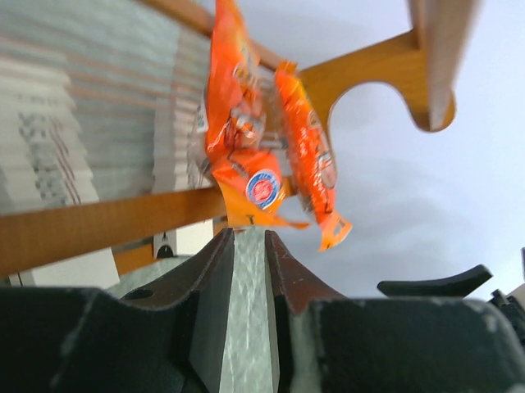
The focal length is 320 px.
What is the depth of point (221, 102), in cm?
18.3
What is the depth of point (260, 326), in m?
0.52
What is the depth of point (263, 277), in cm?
54.9
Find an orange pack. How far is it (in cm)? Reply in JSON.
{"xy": [312, 164], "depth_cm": 28.4}
